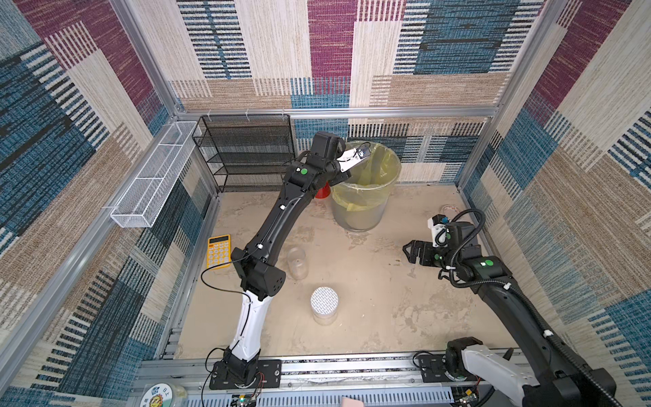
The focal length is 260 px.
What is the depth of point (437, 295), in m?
0.902
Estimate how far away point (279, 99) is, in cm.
93.3
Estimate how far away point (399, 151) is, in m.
1.140
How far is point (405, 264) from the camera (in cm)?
96.8
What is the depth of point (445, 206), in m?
1.124
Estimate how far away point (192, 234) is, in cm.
107.4
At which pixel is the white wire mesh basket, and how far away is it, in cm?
(180, 139), 93.4 cm
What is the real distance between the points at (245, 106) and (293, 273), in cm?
63.5
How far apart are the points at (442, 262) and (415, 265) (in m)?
0.311
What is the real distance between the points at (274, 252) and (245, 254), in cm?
5.9
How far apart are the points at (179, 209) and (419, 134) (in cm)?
100.2
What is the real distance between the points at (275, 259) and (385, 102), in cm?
72.1
